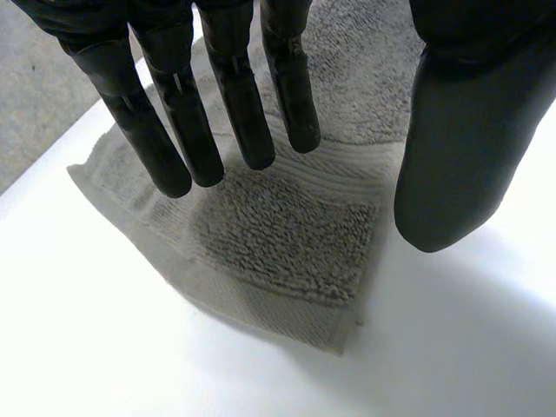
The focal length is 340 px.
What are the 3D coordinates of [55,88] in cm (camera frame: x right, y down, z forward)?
(-39.5, -21.8, 59.6)

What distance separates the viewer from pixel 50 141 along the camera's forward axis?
0.62m

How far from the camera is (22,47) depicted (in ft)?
1.82

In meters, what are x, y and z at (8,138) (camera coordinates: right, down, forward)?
(-0.468, -0.126, 0.584)

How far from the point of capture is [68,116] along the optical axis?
2.042ft

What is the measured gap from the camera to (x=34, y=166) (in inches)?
23.44

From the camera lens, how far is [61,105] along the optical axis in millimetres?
611

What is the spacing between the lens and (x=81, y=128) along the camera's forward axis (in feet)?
1.93

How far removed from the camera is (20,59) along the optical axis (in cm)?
55.8

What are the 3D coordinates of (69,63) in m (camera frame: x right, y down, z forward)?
(-0.370, -0.260, 0.595)

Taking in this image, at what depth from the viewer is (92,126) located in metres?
0.56

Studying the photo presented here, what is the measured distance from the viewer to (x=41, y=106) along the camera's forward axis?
595mm
